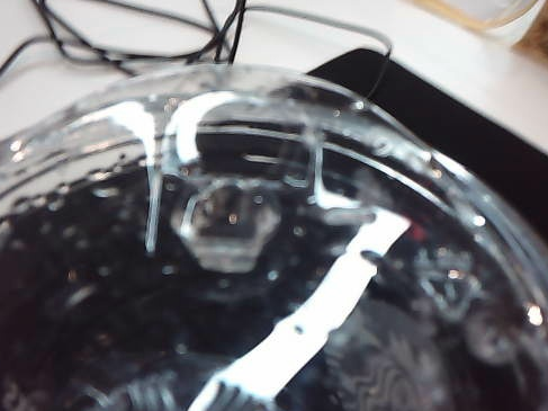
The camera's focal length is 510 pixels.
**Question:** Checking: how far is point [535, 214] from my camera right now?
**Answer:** 0.290m

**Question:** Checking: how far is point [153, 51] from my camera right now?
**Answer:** 0.319m

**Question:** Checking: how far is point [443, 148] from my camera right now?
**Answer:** 0.315m

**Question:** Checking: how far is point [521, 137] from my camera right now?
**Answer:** 0.347m

